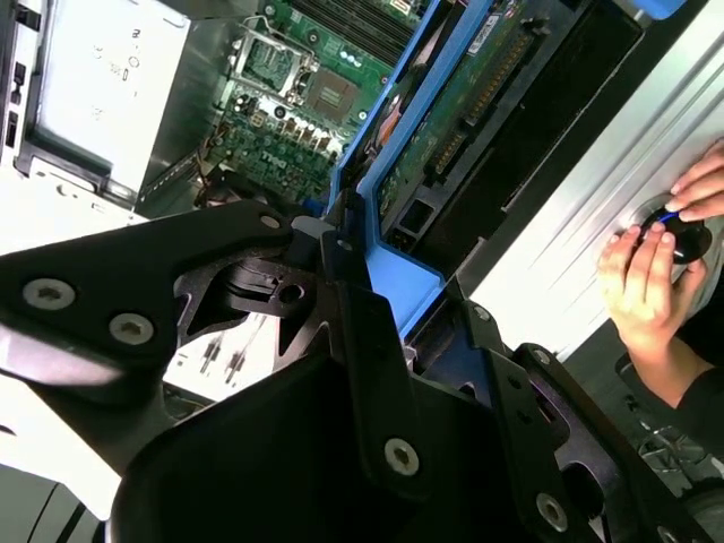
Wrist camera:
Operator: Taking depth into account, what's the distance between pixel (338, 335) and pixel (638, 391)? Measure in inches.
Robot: Roughly 32.3 in in a straight line.
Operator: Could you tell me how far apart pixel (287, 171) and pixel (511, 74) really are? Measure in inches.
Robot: approx 14.7 in
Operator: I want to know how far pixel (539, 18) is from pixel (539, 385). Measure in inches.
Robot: Straight line: 3.6 in.
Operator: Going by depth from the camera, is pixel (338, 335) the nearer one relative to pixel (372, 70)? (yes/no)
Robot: yes
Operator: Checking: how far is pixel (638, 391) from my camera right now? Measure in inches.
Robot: It's about 29.0 in away.
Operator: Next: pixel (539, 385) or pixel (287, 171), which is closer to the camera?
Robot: Pixel (539, 385) is closest.
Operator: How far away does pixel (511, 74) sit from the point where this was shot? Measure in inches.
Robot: I'd say 4.5 in.
